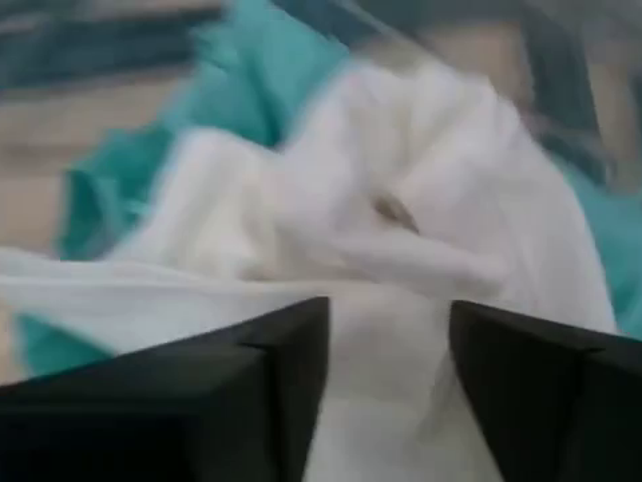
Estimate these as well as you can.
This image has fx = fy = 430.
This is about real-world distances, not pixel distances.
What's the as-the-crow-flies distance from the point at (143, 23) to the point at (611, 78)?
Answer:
Approximately 10.2 inches
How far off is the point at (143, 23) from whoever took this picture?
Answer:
Approximately 9.4 inches
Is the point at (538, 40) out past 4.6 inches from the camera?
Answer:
Yes
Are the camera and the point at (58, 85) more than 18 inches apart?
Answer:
No
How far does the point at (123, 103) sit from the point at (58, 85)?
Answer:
Approximately 1.5 inches
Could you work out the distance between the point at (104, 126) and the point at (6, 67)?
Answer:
Approximately 2.3 inches
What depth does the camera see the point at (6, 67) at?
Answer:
Approximately 9.7 inches
